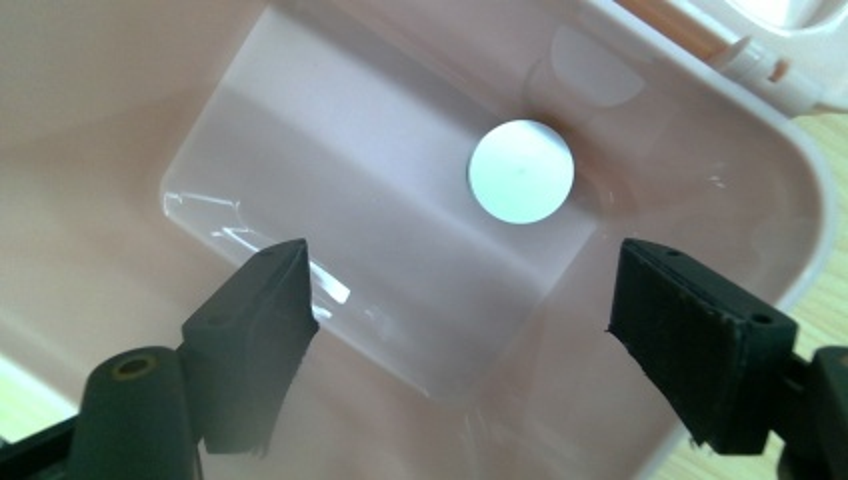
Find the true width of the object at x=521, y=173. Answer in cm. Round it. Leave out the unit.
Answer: 4
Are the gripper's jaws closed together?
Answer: No, they're apart.
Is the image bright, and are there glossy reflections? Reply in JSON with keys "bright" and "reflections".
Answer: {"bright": true, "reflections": true}
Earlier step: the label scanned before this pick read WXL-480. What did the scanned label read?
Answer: The scanned label read WXL-480.
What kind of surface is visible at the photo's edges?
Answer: Light, wood-look surface
